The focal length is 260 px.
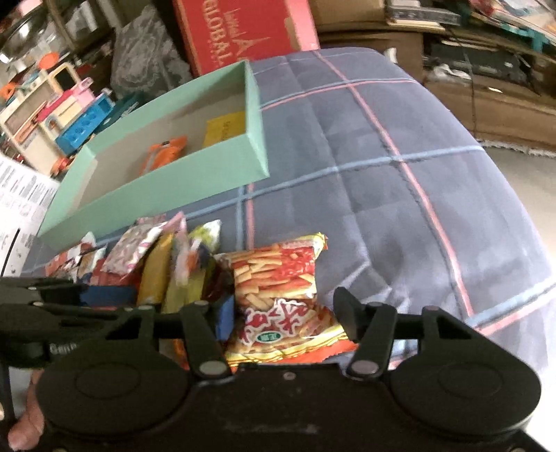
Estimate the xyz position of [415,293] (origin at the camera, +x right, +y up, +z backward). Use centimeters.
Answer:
(8.7, -4.4, -15.9)

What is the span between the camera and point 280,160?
0.267m

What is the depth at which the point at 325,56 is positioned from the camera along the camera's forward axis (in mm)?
433

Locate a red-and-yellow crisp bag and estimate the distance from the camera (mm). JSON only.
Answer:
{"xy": [278, 298], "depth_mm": 119}

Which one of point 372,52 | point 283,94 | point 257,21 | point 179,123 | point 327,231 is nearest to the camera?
point 327,231

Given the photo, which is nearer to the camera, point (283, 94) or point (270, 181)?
point (270, 181)

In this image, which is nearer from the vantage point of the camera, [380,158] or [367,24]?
[380,158]

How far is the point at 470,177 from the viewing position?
0.203 metres

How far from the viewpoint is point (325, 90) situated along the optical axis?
331 millimetres

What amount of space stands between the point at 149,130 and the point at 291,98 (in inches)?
10.88

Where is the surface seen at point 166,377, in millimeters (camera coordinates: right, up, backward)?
(-28, -34, -48)

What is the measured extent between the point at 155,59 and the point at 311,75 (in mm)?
833

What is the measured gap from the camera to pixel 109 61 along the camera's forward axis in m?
0.893

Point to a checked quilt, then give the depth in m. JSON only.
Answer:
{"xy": [399, 146], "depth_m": 0.241}

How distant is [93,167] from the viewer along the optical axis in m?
0.423

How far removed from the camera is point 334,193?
0.224m

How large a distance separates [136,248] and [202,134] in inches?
7.66

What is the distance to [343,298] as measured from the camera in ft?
0.361

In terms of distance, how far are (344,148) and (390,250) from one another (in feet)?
0.408
